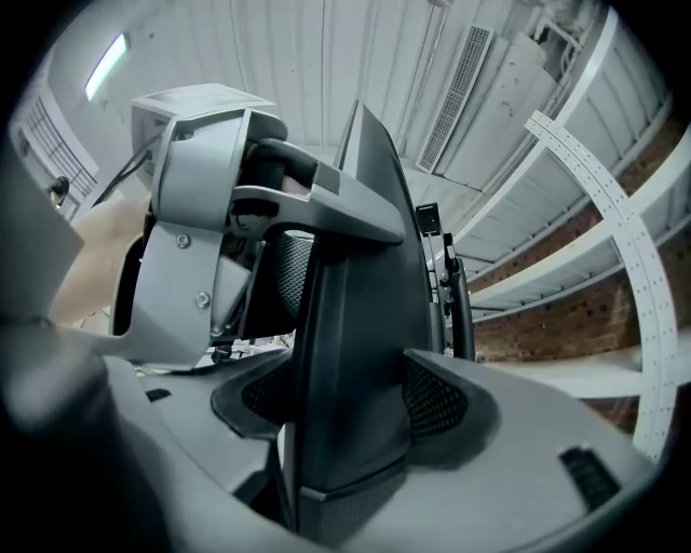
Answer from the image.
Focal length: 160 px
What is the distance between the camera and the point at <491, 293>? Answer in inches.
About 24.5 in.
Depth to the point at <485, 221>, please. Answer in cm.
About 76.4 cm.
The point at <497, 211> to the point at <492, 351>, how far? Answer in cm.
About 116.8 cm.
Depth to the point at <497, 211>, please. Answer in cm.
About 66.9 cm.
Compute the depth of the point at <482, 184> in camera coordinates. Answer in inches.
About 45.8 in.
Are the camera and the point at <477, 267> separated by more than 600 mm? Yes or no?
Yes.
